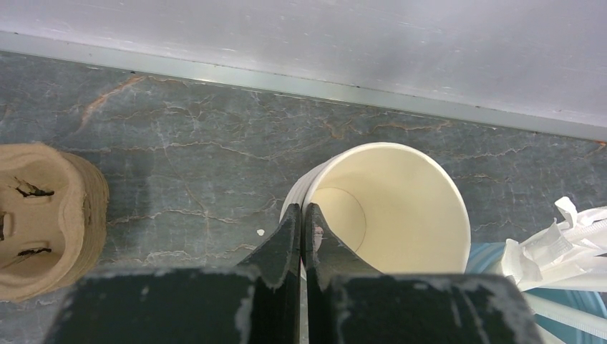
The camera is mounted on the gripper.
What depth would a depth sensor at the camera report for pixel [447, 206], in millimeters? Just the number.
168
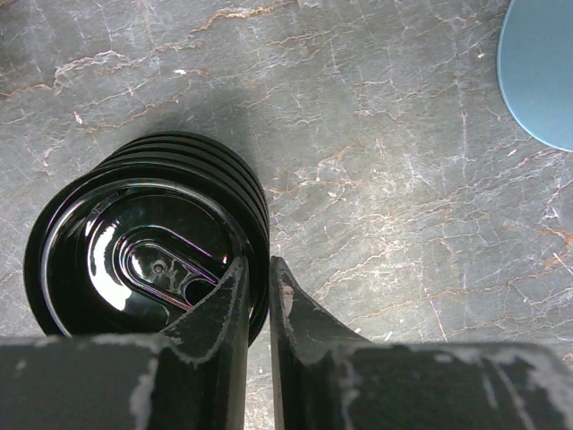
What depth would a depth sensor at the camera report for pixel [531, 107], in millimeters? Just the number.
186
